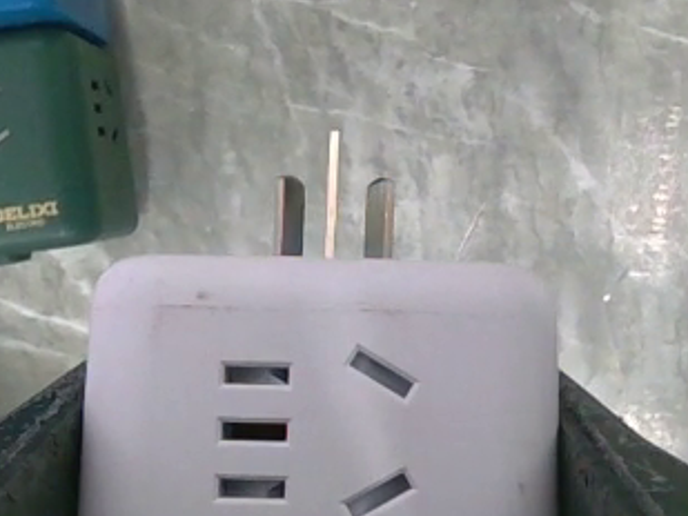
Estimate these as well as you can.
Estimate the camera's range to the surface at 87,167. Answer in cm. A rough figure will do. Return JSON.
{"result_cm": 26}
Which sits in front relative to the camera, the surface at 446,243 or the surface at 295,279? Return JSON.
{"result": "surface at 295,279"}
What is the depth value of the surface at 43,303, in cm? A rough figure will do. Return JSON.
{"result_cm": 32}
